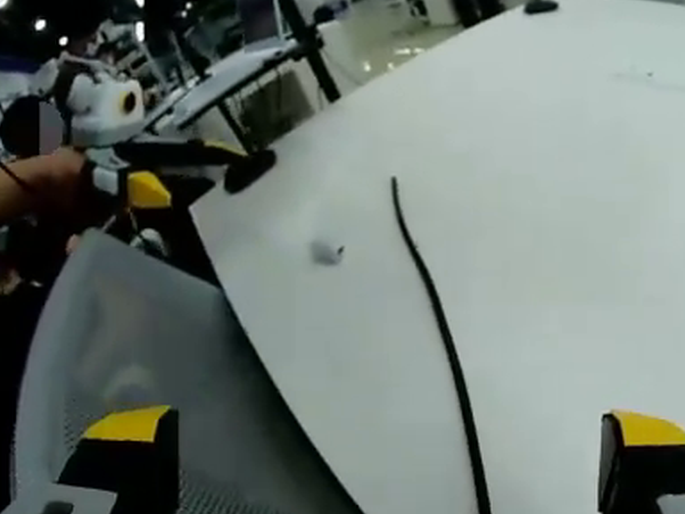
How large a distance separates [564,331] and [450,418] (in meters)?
0.09

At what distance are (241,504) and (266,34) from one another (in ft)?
2.53

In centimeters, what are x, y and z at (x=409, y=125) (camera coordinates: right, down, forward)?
(9.4, -18.7, 51.1)

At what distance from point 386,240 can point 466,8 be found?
370.5 centimetres

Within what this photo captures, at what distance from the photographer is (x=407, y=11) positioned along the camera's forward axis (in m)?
3.95

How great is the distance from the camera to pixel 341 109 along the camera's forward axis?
0.68 metres

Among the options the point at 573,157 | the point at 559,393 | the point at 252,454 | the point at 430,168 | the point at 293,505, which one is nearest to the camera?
the point at 559,393

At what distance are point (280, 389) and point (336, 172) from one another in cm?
30.8

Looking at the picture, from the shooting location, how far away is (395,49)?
12.157 ft

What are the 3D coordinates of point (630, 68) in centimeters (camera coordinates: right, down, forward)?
(42.8, -27.9, 39.0)

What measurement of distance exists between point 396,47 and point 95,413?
4328 millimetres

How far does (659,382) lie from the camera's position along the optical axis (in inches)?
6.13

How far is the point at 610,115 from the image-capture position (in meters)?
0.34

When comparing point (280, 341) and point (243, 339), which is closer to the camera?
point (280, 341)

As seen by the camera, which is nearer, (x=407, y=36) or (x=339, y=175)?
(x=339, y=175)

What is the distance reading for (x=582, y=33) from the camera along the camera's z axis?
54.2 centimetres

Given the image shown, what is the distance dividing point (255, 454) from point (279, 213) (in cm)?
30.8

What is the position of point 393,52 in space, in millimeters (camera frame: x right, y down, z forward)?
(517, -2196, 3616)

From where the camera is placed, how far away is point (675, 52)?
1.213 ft

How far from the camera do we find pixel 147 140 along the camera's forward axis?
0.36m

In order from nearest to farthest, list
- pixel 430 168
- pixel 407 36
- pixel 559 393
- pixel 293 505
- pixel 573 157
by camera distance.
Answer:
pixel 559 393 < pixel 293 505 < pixel 573 157 < pixel 430 168 < pixel 407 36

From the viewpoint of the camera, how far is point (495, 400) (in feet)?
0.68

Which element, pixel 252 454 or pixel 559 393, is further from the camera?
pixel 252 454
